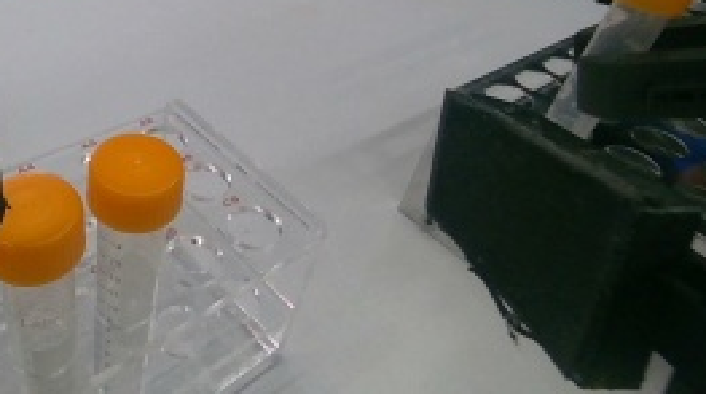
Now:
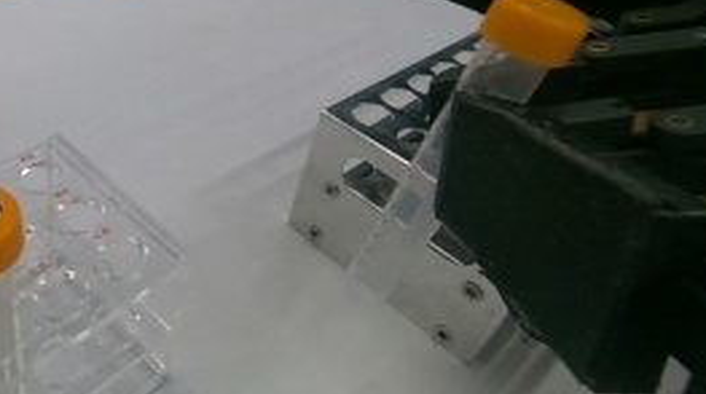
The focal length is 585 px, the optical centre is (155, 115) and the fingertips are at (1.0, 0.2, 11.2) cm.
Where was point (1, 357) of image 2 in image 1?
[137, 320]
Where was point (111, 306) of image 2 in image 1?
[245, 276]
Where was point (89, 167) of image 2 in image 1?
[213, 134]
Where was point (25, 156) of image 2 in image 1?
[144, 120]
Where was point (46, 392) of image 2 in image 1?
[169, 362]
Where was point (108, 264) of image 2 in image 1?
[239, 232]
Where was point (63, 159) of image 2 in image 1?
[183, 125]
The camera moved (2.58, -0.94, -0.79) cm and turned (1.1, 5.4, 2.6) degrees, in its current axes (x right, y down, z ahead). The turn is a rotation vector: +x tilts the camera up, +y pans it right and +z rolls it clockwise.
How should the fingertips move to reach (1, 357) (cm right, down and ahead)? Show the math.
In image 1: (137, 320)
Lens distortion: small
Corrected for the turn = (137, 320) rotated by (-1.1, -5.4, -2.6) degrees = (91, 336)
Shift in x = 91 - 1 = 90 px
Pixels from centre = 91 - 155 = -64 px
Depth = (focal length * move right - pixels from centre * move ahead) / shift = (585 * 2.58 - (-64) * (-0.79)) / 90 = (1509.3 - 50.56) / 90 = 1458.74 / 90 = 16.2 cm
Right of the camera = (x - centre x) * depth / focal length = (1 - 155) * 16.2 / 585 = -4.3 cm
Down from the camera = (y - centre y) * depth / focal length = (357 - 115) * 16.2 / 585 = 6.7 cm
Offset = (right, down, depth) - fingertips = (-4.3, 6.7, 16.2) - (1.0, 0.2, 11.2) = (-5.3, 6.5, 5.0) cm
Is that point where the fingertips would close? no
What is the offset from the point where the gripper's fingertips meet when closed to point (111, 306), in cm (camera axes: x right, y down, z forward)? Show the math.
In image 1: (245, 276)
Lens distortion: small
Corrected for the turn = (245, 276) rotated by (-1.1, -5.4, -2.6) degrees = (197, 283)
Shift in x = 197 - 111 = 86 px
Pixels from centre = 197 - 155 = 42 px
Depth = (focal length * move right - pixels from centre * move ahead) / shift = (585 * 2.58 - 42 * (-0.79)) / 86 = (1509.3 - (-33.18)) / 86 = 1542.48 / 86 = 17.9 cm
Right of the camera = (x - centre x) * depth / focal length = (111 - 155) * 17.9 / 585 = -1.3 cm
Down from the camera = (y - centre y) * depth / focal length = (306 - 115) * 17.9 / 585 = 5.8 cm
Offset = (right, down, depth) - fingertips = (-1.3, 5.8, 17.9) - (1.0, 0.2, 11.2) = (-2.3, 5.6, 6.7) cm
Is that point where the fingertips would close? no
